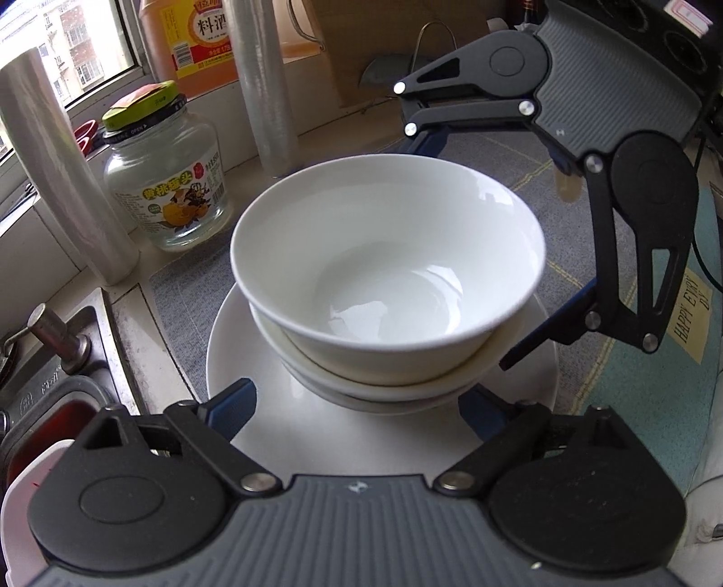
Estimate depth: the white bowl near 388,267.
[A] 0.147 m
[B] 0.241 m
[A]
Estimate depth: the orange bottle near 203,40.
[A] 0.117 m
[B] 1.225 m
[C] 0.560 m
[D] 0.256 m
[D]
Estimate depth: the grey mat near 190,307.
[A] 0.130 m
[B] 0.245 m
[B]
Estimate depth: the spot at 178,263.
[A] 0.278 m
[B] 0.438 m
[A]
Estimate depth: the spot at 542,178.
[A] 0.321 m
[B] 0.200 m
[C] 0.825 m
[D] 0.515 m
[A]
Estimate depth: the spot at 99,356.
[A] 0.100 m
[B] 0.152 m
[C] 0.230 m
[C]
